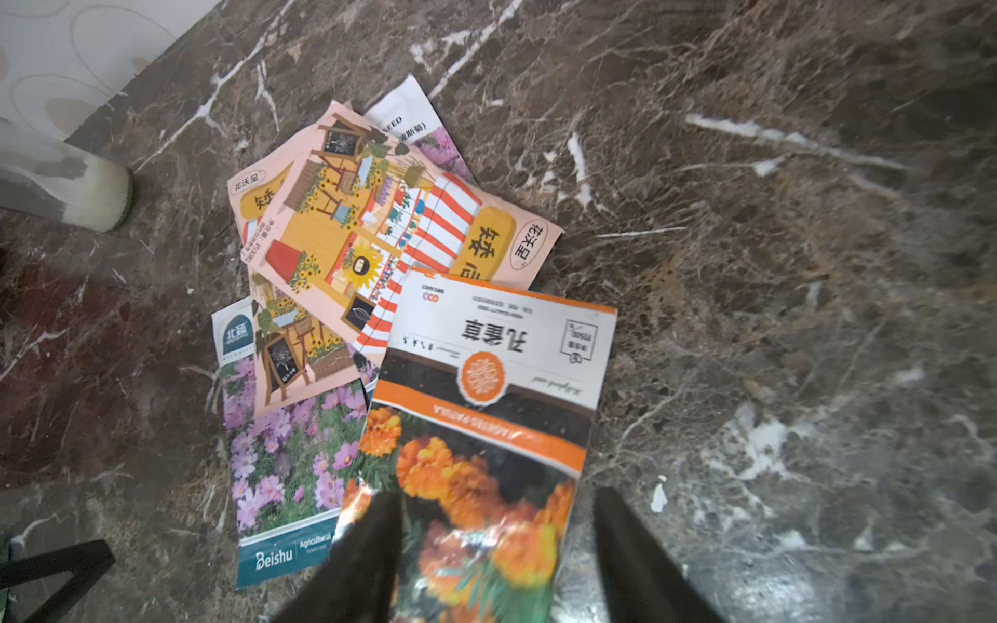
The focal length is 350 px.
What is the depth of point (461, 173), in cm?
20.5
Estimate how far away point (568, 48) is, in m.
0.196
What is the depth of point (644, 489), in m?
0.156
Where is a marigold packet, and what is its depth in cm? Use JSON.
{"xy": [493, 370], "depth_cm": 17.5}
